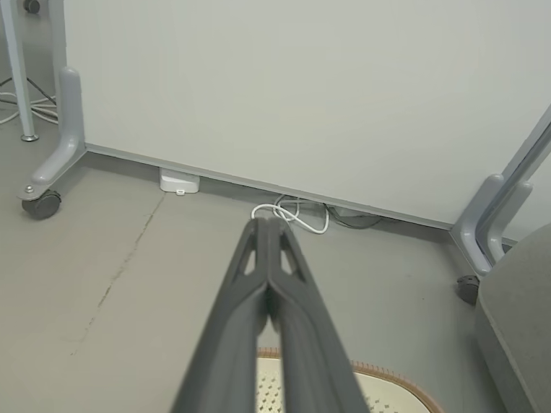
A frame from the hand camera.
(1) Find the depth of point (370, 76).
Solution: 68.4 centimetres
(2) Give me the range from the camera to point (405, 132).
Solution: 75.0 centimetres
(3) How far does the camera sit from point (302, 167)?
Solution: 81.3 centimetres
